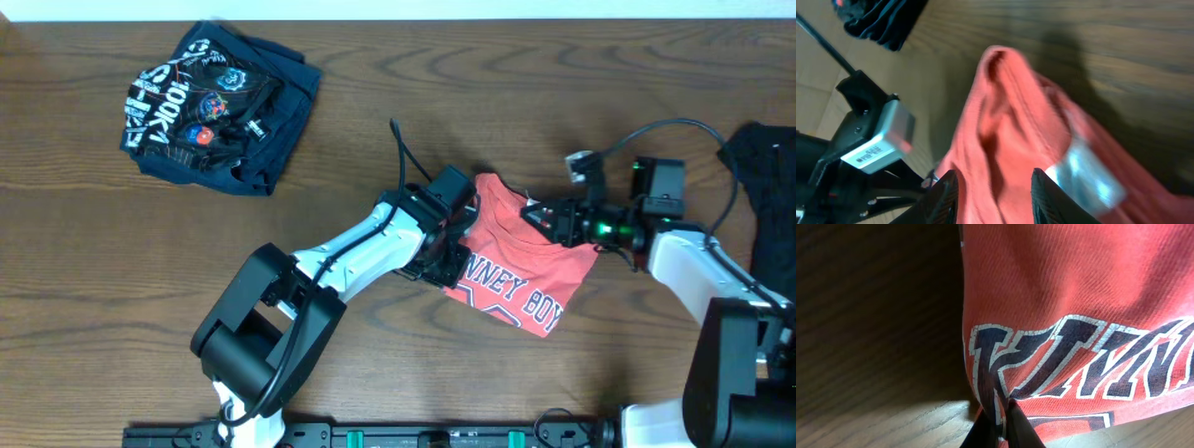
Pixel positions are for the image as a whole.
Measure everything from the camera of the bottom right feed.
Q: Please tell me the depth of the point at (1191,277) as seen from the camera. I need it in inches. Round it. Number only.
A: 4
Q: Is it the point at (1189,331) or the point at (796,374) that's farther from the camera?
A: point at (1189,331)
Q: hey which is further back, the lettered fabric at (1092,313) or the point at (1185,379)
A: point at (1185,379)
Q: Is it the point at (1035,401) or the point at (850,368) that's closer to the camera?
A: point at (850,368)
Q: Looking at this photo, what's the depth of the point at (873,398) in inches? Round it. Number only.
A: 4
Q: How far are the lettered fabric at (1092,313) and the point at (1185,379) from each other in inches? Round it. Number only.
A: 3
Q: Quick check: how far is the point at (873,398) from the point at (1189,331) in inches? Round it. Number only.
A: 6
